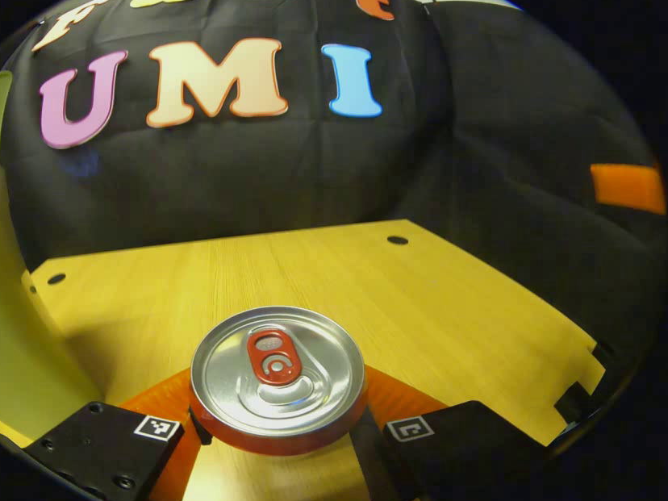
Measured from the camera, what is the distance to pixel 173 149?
0.47 m

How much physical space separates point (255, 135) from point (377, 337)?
547 millimetres

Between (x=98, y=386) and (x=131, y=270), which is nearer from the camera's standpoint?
(x=98, y=386)

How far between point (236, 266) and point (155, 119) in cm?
44.6

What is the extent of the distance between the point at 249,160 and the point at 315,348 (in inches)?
22.60

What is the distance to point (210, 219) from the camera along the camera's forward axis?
58.8 cm

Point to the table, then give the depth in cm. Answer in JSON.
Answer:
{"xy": [414, 303], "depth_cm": 39.1}

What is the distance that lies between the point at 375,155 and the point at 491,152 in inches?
13.43

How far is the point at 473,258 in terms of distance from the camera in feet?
1.82

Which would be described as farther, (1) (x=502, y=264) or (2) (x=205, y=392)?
(1) (x=502, y=264)

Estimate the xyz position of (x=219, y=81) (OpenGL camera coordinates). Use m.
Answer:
(-0.243, 0.455, -0.429)

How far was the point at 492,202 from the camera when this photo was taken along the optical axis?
24.20 inches

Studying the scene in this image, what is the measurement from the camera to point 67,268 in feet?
1.21

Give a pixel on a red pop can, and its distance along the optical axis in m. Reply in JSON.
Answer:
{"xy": [278, 376], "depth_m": 0.088}

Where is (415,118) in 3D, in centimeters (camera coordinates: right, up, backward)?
(25.3, 41.8, -61.3)

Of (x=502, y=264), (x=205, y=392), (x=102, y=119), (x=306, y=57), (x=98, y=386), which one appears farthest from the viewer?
(x=502, y=264)

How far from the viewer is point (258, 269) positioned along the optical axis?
0.47 meters

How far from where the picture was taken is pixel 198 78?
0.40 meters

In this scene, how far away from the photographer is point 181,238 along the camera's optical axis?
1.884ft
